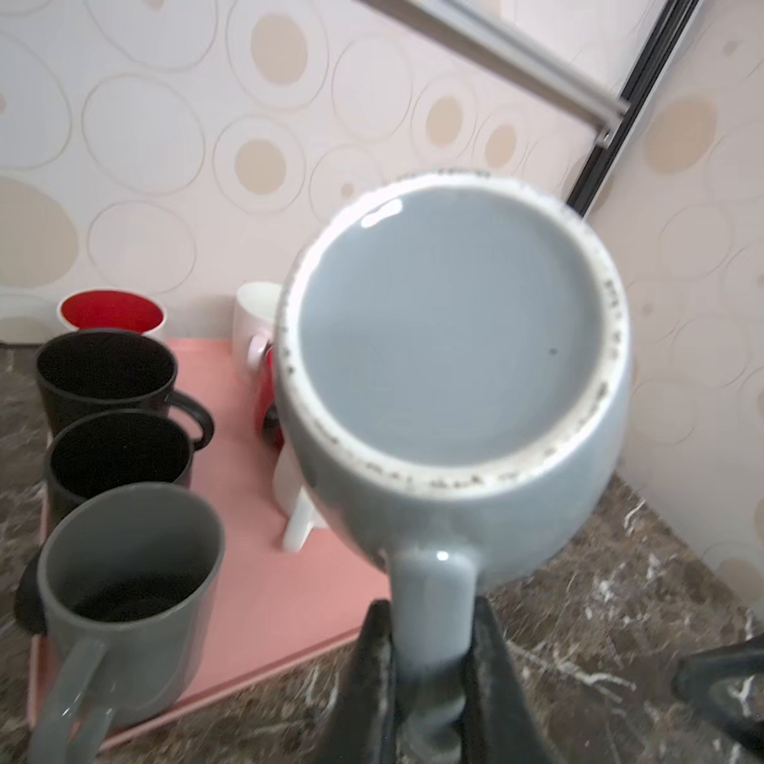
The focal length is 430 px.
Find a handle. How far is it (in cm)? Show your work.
Position in the image: (179, 399)
Opposite edges: (180, 391), (208, 442)
Apparent span = √((208 − 180)² + (442 − 391)²) = 58 px
True span ≈ 4.5 cm
Depth = focal length × true span / apparent span = 430 × 4.5 / 58 = 33.4 cm
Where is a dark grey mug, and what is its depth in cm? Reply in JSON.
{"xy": [132, 555], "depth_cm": 27.0}
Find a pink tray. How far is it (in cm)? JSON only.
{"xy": [281, 619], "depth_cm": 33.0}
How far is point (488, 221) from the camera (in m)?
0.076
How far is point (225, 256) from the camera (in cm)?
53.6
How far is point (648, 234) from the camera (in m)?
0.698
